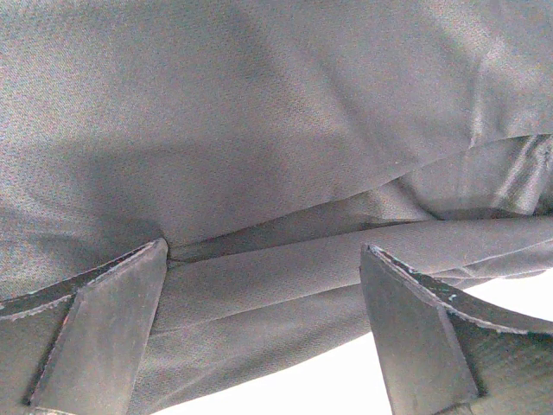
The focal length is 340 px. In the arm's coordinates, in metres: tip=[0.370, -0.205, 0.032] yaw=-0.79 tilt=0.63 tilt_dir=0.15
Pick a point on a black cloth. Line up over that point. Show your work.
Black cloth: at (260, 130)
Where the gripper would land: (248, 232)
Error right in the image: about 0.005 m
Error up in the image: about 0.050 m
Image right, in the arm's axes = (cos(yaw), sin(yaw)) = (cos(-0.79), sin(-0.79)) = (0.704, -0.710)
Image up, in the arm's axes = (-sin(yaw), cos(yaw)) = (0.710, 0.704)
Move = error right * image right + error up * image up = 0.005 * (0.704, -0.710) + 0.050 * (0.710, 0.704) = (0.039, 0.032) m
Target = tip + move = (0.370, -0.205) + (0.039, 0.032) = (0.409, -0.173) m
Length of the move = sqrt(0.039^2 + 0.032^2) = 0.050 m
Lined up already (within 0.02 m)? 0.050 >= 0.02, so no
